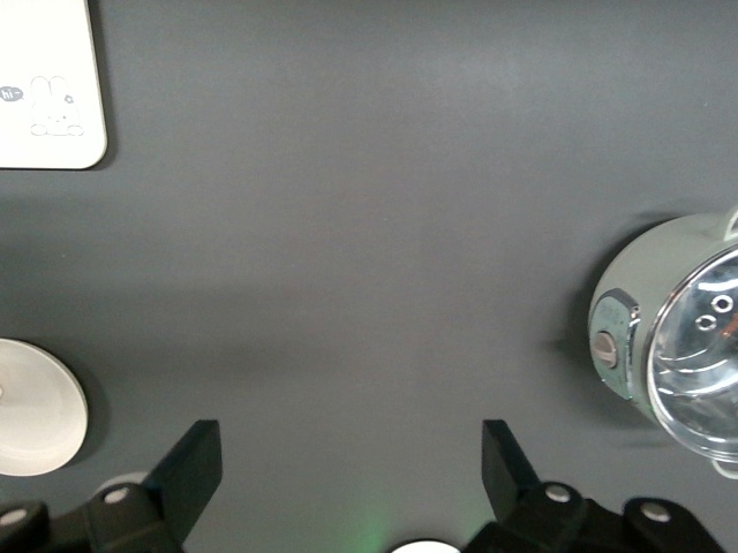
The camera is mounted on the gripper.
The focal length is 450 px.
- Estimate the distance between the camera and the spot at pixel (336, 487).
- It's about 62.5 cm away.
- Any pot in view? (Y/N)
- Y
